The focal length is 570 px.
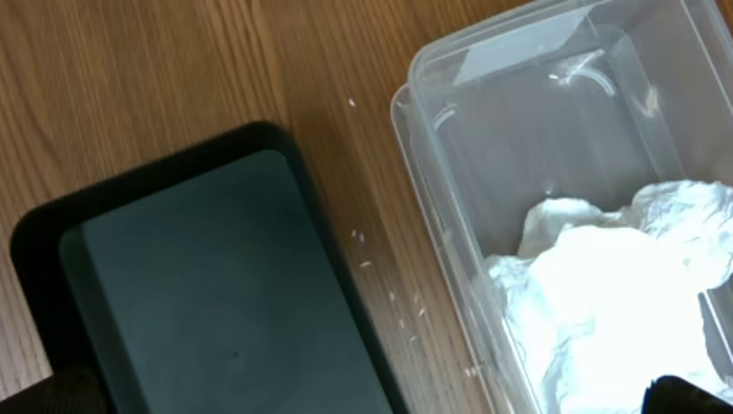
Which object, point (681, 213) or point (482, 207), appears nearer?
point (681, 213)

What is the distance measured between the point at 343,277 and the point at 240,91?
0.500 ft

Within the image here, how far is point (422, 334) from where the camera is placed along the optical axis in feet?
1.295

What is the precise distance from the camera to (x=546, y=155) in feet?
1.347

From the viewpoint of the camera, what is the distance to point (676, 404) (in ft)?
0.281

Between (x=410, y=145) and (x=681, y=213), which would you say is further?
(x=410, y=145)

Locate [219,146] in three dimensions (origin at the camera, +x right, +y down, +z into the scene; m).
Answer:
(-0.102, -0.042, 0.394)

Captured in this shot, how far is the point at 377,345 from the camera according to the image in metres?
0.391

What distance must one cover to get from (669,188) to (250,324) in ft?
0.954

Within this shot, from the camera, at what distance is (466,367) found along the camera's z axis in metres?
0.394

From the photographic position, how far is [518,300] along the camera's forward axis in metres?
0.346

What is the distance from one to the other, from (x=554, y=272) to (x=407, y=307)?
0.350 feet

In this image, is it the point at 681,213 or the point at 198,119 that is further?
the point at 198,119

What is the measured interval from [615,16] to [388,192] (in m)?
0.190

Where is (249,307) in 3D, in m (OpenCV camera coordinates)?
(-0.080, 0.068, 0.389)

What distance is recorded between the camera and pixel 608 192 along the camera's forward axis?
410 millimetres

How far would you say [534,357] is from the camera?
0.352 metres

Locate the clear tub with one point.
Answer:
(548, 112)
